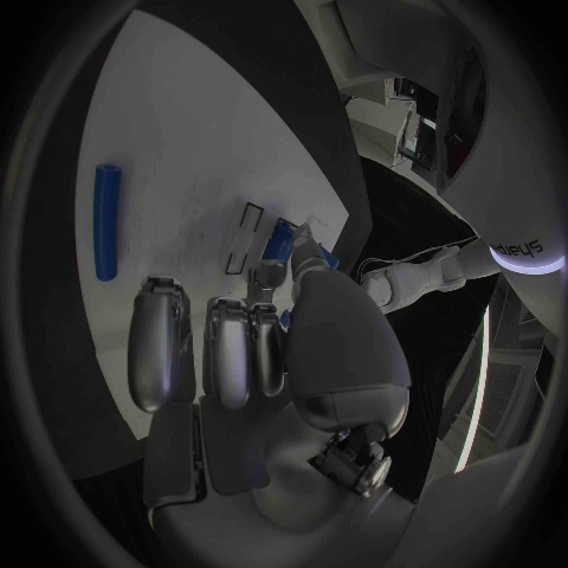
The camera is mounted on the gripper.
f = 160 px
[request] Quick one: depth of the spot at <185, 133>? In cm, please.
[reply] Looks like 7.1 cm.
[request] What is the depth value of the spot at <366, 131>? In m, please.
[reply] About 1.010 m from the camera.
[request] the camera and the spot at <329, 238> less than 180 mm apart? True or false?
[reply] False
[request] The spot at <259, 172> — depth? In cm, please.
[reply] Somewhere near 12.7 cm.
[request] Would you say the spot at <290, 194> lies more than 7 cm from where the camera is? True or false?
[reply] True
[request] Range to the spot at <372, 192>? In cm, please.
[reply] 117.5 cm from the camera.
